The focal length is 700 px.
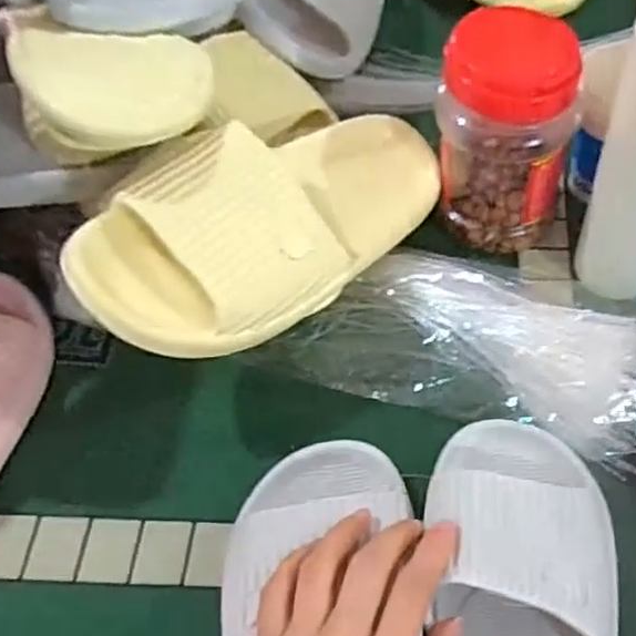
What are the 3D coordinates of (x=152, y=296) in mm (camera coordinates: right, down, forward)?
(-88, -7, 431)

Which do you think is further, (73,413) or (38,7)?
(38,7)

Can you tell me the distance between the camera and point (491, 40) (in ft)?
1.532

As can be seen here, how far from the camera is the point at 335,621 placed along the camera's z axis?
305mm

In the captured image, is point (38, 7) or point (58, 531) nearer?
point (58, 531)

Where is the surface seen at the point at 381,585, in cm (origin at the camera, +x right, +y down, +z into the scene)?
(3.0, 12.6, 31.3)

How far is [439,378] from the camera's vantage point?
1.525 feet

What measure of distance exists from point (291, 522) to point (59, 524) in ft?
0.485

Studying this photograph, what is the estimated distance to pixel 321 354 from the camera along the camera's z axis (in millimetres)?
478

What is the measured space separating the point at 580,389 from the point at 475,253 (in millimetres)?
157

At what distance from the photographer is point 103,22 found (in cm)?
53.5

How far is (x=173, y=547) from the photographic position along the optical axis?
42.7 cm

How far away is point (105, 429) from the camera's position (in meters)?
0.486

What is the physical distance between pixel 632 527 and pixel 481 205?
0.260 m

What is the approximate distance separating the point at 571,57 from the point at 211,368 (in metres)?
0.306

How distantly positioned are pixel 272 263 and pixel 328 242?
0.141ft

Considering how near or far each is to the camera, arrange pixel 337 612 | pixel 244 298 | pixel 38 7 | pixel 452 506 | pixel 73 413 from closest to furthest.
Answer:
pixel 337 612, pixel 452 506, pixel 244 298, pixel 73 413, pixel 38 7

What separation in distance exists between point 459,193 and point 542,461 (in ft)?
0.730

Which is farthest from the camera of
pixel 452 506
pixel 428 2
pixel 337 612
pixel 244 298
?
pixel 428 2

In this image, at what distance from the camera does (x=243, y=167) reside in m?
0.434

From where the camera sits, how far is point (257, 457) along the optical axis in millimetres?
460

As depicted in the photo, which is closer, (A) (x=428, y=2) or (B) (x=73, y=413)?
(B) (x=73, y=413)

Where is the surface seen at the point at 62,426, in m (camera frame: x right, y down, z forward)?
(-0.161, 0.076, 0.492)
